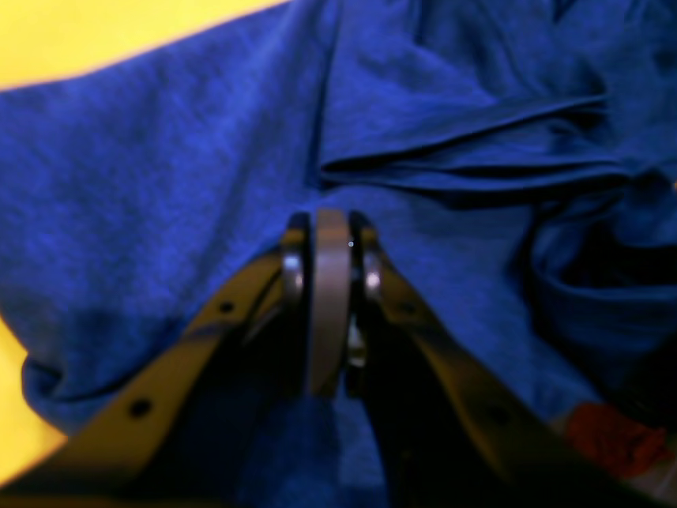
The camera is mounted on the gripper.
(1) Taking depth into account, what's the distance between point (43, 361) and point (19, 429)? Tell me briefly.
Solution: Straight line: 2.0 centimetres.
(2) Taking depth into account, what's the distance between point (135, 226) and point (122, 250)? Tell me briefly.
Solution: Straight line: 0.8 centimetres.
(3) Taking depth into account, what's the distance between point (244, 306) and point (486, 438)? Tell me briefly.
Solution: Straight line: 4.8 centimetres.
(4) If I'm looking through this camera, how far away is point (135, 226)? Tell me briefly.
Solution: Somewhere near 12.1 centimetres.
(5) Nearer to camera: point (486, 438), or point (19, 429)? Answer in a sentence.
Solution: Point (486, 438) is in front.
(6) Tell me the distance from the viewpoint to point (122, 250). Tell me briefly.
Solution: Roughly 11.8 centimetres from the viewpoint.
